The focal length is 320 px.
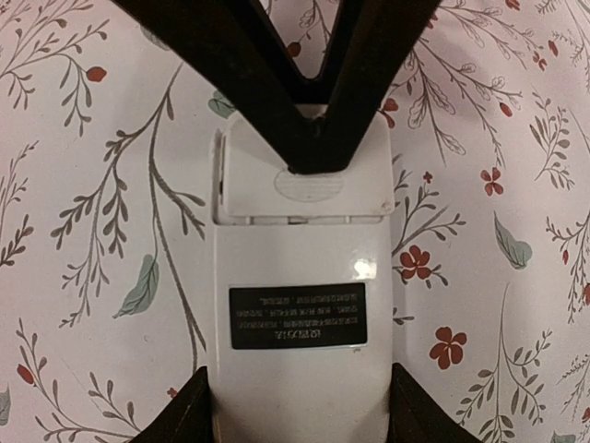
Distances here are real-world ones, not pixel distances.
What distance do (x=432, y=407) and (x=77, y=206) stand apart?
0.436 ft

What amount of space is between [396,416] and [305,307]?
4.2 centimetres

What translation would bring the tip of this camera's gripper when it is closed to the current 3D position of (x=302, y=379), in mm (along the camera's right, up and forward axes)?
(1, 9, -15)

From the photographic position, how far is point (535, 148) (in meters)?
0.116

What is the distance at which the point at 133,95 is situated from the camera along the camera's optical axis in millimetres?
106

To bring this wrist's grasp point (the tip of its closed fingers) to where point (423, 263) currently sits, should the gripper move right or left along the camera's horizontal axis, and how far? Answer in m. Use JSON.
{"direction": "right", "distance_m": 0.044}

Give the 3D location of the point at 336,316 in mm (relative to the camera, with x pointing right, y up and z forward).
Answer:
(11, -26, 82)

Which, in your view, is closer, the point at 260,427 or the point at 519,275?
the point at 260,427

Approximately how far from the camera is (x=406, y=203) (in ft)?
0.354

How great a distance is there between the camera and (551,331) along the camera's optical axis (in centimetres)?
10.6

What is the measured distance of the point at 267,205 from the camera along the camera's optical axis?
0.281 feet

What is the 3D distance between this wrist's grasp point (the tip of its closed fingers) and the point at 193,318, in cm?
4.1

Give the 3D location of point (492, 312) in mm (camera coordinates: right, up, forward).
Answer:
(78, -37, 105)

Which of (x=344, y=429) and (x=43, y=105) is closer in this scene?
(x=344, y=429)

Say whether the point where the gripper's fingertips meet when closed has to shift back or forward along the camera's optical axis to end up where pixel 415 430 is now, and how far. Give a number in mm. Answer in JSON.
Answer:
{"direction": "back", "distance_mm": 31}

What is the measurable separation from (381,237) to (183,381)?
0.082 metres

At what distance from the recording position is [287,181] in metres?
0.087

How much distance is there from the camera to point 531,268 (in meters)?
0.109

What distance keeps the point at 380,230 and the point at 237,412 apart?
0.062m

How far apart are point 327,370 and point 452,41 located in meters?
0.146

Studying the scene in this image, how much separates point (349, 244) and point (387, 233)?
1.2cm

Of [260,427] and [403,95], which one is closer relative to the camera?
[260,427]

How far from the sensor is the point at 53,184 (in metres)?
0.099

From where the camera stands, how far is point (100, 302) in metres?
0.096

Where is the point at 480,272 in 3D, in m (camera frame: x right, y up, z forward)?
(0.072, -0.020, 0.107)
